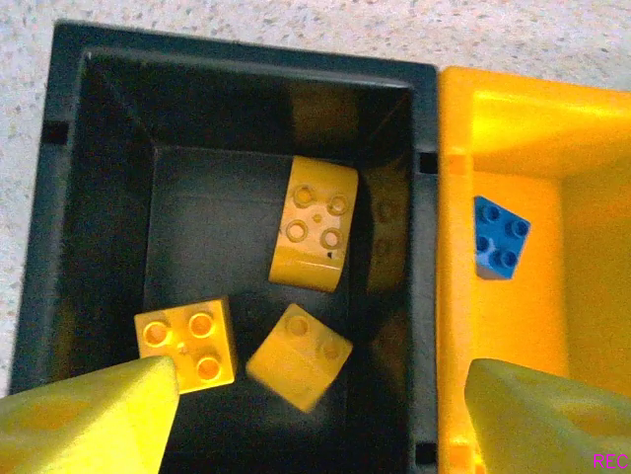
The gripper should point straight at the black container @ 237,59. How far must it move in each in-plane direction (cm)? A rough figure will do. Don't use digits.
left three centimetres, up seven centimetres

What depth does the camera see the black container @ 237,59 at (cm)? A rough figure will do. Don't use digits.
twelve centimetres

